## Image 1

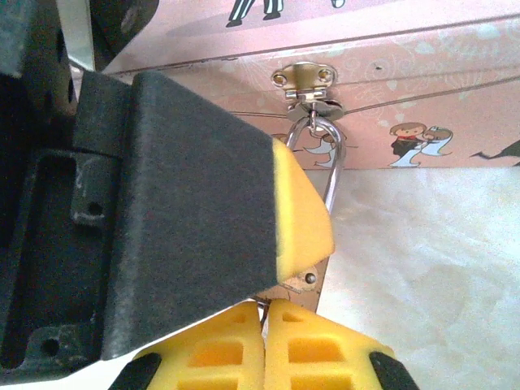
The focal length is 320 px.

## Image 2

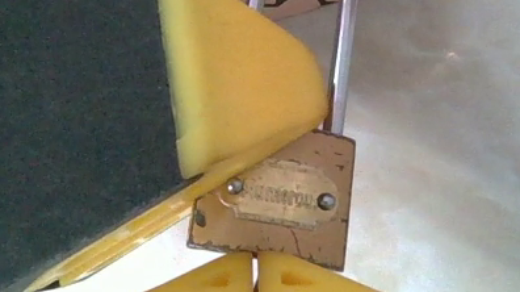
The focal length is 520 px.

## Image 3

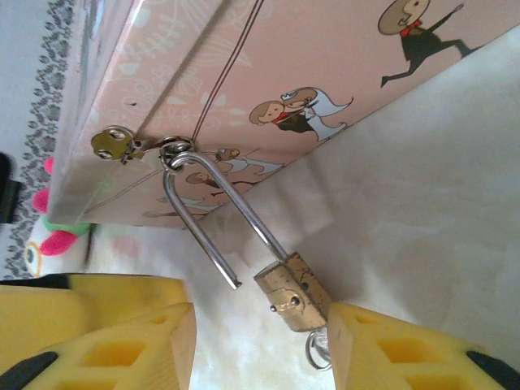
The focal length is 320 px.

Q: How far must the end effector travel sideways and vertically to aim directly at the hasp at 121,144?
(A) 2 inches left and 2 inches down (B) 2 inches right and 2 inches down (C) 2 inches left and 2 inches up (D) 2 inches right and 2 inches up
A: C
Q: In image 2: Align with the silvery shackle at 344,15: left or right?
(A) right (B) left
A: A
